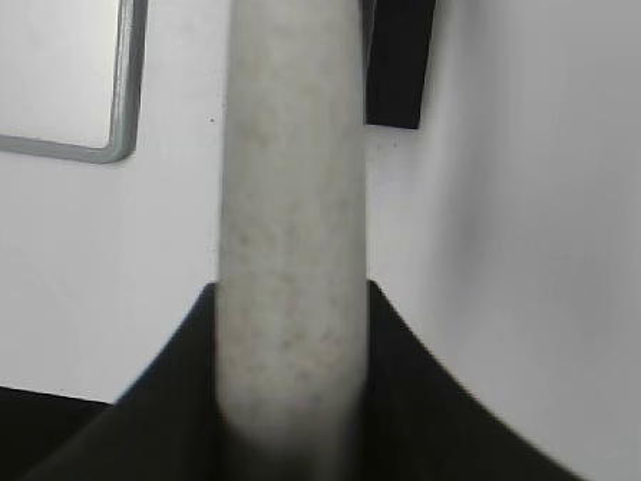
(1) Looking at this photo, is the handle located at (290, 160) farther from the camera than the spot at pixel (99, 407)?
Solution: No
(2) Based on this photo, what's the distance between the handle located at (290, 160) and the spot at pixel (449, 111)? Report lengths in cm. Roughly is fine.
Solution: ~27 cm
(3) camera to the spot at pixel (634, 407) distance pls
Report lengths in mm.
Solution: ~358 mm
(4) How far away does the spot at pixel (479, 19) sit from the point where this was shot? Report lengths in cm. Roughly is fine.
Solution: ~31 cm
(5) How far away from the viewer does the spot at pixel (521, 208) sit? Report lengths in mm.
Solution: ~335 mm
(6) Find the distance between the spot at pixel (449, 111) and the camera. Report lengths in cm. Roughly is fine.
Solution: ~33 cm
